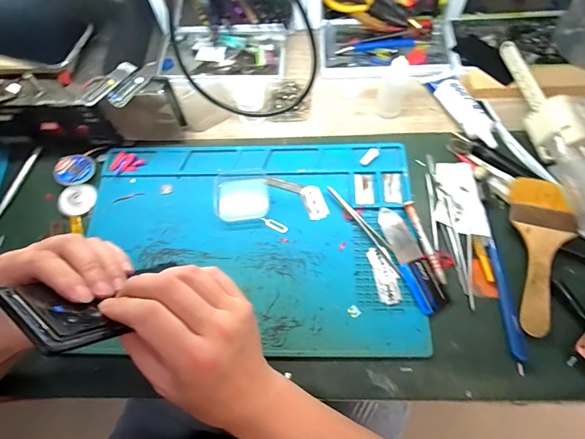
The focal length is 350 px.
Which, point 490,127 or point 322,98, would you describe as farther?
point 322,98

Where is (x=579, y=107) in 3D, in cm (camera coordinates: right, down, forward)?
(32.4, -12.7, 39.7)

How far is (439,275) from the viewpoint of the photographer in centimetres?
36.8

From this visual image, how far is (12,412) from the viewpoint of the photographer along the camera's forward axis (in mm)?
1022

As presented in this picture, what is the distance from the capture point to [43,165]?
17.33 inches

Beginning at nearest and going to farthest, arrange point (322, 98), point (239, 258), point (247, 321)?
point (247, 321), point (239, 258), point (322, 98)

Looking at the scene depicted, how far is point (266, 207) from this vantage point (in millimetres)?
411

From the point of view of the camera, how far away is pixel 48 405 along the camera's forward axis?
108.4 centimetres

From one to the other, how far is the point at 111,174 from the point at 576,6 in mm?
611

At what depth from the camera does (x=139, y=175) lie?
0.44 metres

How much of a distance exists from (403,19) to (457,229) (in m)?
0.32

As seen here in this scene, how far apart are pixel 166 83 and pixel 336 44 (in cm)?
25.3

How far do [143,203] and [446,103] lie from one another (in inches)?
15.64

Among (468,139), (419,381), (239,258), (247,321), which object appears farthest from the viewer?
(468,139)

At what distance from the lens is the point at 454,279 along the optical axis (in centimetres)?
37.0

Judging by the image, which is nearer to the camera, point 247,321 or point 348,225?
point 247,321

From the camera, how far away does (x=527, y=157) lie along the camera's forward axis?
1.376ft

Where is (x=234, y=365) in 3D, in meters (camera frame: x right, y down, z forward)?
(-0.039, 0.099, 0.239)

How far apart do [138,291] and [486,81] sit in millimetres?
472

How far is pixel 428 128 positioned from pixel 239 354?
35.8 cm

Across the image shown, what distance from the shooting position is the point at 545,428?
37.34 inches

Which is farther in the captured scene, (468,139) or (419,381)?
(468,139)

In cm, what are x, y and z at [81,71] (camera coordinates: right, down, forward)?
(-23.8, -16.7, 39.5)
